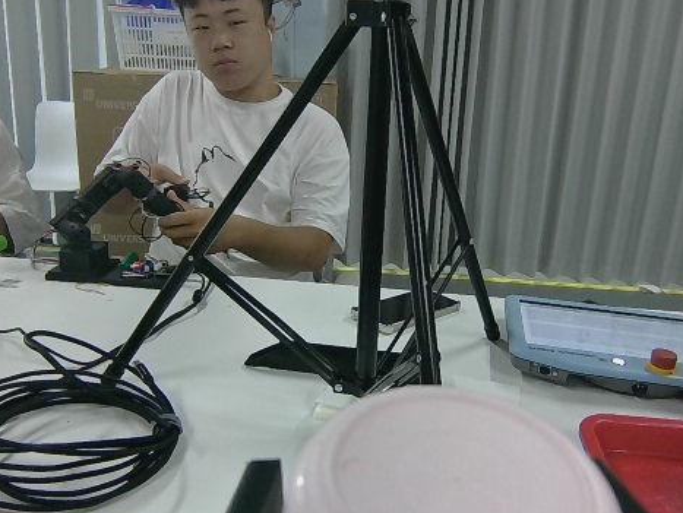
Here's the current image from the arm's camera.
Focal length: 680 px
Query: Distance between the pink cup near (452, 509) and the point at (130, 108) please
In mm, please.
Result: About 2534 mm apart.
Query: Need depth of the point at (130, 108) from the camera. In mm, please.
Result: The camera is 2458 mm from the point at (130, 108).
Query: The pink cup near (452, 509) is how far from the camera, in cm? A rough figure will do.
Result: Somewhere near 11 cm.
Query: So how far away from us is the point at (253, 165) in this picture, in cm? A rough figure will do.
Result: I'd say 66 cm.
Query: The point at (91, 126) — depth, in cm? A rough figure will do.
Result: Somewhere near 247 cm.
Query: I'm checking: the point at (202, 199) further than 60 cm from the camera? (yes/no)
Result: Yes.
